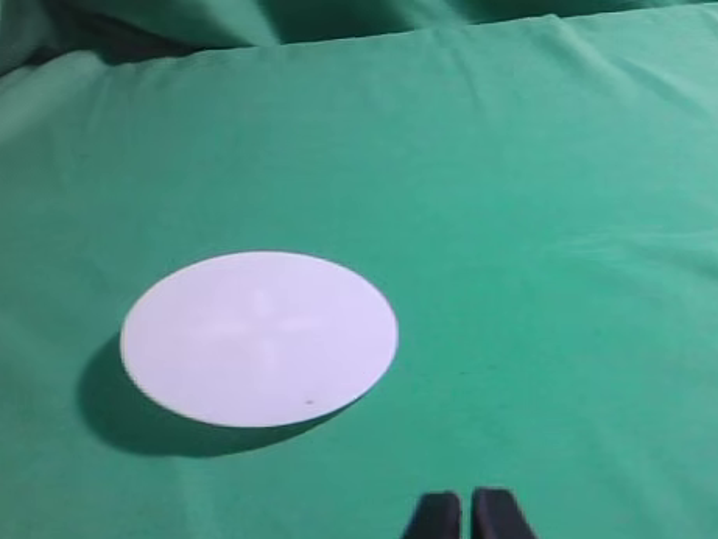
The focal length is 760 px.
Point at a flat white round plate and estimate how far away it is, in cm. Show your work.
Pixel: (260, 337)
Endpoints: (120, 339), (397, 339)
Size in pixels = 397 - 120 = 277 px
True size ≈ 11.9 cm
Distance = focal length * true size / size in pixels = 760 * 11.9 / 277 = 32.6 cm
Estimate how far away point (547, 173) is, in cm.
46.1
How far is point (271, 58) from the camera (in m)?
0.63
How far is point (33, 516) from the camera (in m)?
0.28
